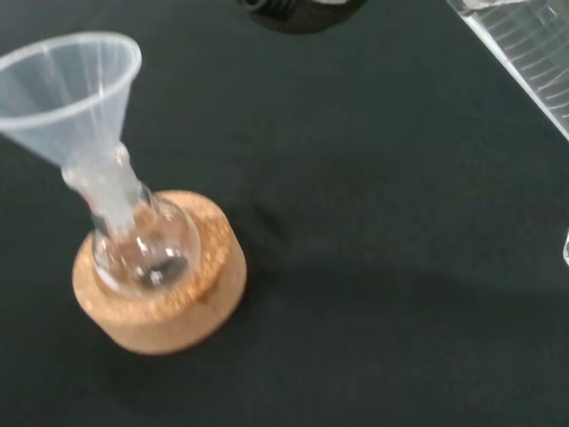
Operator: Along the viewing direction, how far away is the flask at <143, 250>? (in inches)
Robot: about 9.6 in
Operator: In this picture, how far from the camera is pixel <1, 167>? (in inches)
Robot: about 14.9 in
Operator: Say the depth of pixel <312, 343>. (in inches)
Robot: about 9.8 in
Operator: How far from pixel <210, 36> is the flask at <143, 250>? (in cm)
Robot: about 25.1 cm
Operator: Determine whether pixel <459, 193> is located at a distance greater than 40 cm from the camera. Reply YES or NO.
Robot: NO
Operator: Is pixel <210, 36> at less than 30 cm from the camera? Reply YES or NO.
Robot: NO
